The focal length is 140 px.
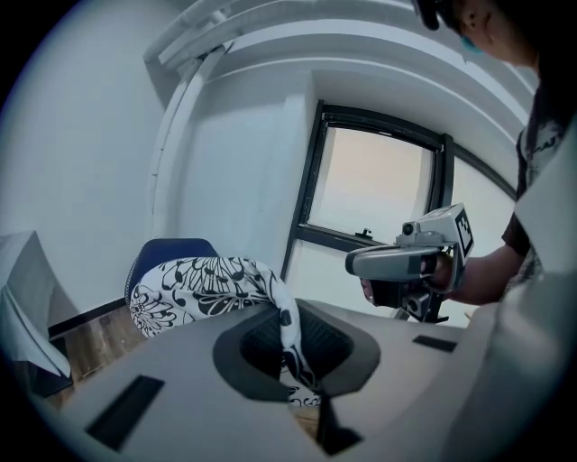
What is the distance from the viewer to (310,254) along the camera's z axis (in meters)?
0.91

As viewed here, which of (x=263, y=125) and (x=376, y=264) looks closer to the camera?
(x=376, y=264)

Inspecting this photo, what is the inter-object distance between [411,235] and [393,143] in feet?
3.05

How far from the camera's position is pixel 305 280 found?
94.6 centimetres

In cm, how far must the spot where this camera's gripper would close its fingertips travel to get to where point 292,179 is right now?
61.7

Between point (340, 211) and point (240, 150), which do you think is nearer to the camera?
point (240, 150)

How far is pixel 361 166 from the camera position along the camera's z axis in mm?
761

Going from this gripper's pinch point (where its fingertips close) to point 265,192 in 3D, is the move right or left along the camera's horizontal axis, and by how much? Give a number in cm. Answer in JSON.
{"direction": "left", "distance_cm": 11.4}

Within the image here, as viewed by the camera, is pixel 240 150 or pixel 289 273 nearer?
pixel 240 150

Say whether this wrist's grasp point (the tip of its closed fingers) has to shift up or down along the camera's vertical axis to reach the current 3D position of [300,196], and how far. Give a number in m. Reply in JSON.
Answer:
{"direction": "up", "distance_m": 0.264}

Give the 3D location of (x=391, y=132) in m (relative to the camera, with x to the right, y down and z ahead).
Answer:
(0.627, -0.607, 0.602)

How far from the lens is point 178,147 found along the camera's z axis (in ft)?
1.78

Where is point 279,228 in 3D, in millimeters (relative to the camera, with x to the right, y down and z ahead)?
(-44, -13, 659)

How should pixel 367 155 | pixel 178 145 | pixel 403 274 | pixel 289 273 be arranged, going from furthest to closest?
pixel 289 273 > pixel 367 155 > pixel 178 145 > pixel 403 274

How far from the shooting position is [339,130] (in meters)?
0.76

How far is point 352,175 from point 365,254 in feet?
2.72

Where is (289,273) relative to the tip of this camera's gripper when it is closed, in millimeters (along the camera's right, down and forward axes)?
(-1, 258, 861)

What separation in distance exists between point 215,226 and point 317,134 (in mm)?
833

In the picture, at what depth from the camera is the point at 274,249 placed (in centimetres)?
64.8

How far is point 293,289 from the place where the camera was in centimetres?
98.2

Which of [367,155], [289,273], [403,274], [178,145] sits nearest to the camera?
[403,274]

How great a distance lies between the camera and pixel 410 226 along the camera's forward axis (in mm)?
160

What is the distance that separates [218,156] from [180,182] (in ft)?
1.31

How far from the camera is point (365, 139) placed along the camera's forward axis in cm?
72.1

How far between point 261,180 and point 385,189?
0.75 meters

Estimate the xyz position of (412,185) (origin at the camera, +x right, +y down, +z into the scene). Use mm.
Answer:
(798, -298, 676)

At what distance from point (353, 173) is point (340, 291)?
0.80 m
